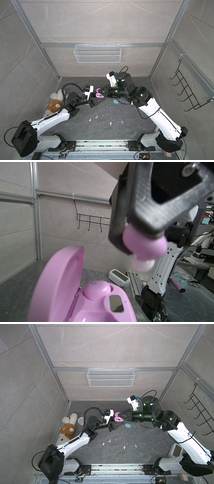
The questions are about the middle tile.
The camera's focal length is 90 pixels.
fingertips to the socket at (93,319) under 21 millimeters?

no

